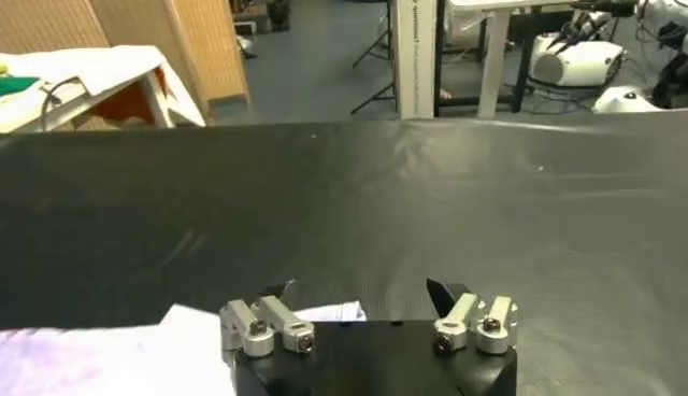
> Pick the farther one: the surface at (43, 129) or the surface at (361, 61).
the surface at (361, 61)
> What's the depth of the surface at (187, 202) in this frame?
41.0 cm
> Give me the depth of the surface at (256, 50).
396.5 cm
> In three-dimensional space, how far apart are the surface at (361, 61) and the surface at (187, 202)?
319.1 cm
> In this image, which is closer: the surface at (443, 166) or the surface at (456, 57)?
the surface at (443, 166)
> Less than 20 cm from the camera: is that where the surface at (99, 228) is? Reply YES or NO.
NO
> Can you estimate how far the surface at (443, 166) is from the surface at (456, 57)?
301.8 cm
